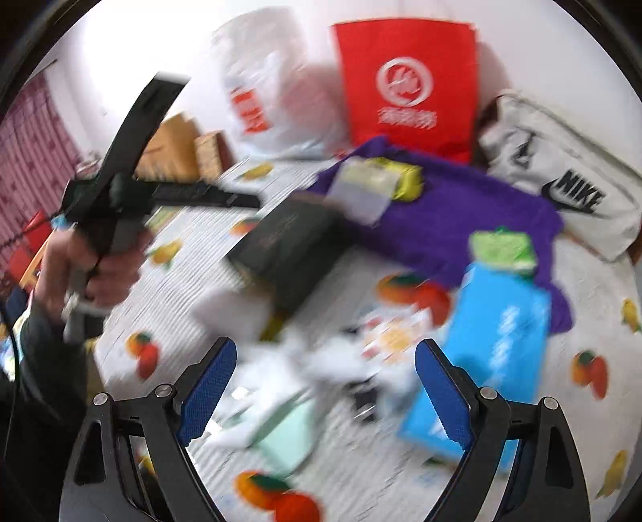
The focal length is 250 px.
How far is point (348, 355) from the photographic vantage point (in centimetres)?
21.6

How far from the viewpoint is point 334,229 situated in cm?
25.1

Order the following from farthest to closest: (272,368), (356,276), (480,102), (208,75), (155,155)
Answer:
(155,155), (208,75), (480,102), (356,276), (272,368)

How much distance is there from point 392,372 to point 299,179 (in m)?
0.36

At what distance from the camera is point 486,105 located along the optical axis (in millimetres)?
301

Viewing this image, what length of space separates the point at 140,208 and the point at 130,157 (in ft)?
0.13

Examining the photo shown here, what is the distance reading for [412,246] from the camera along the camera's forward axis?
238 mm

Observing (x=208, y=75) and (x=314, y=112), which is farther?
(x=208, y=75)

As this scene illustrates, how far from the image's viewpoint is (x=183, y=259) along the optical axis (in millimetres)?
342

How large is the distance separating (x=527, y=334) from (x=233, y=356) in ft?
0.64

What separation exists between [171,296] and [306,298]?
0.20 metres

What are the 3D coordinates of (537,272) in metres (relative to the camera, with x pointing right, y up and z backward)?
(0.238, 0.001, -0.204)

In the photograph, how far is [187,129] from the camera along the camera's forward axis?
735 millimetres

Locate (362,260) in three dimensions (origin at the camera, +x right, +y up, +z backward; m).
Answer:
(0.041, 0.015, -0.283)

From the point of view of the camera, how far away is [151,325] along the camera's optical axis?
0.27 m

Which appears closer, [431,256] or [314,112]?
[431,256]

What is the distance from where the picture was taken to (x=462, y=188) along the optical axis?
0.33 meters
